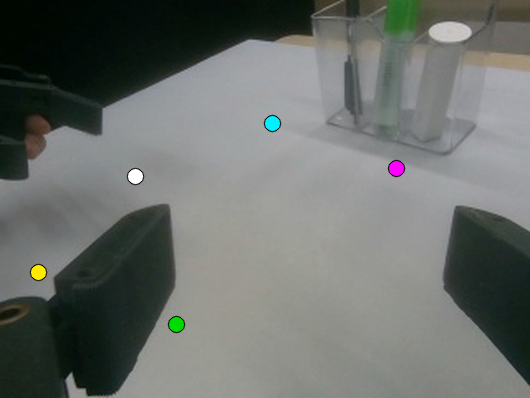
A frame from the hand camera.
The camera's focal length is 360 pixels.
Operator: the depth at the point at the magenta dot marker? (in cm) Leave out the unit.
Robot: 28.4
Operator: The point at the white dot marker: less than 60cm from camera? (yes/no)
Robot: Yes
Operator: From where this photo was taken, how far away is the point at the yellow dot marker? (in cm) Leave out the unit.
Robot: 27.6
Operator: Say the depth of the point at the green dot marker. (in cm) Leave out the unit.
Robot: 21.4
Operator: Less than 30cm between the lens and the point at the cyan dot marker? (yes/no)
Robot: No
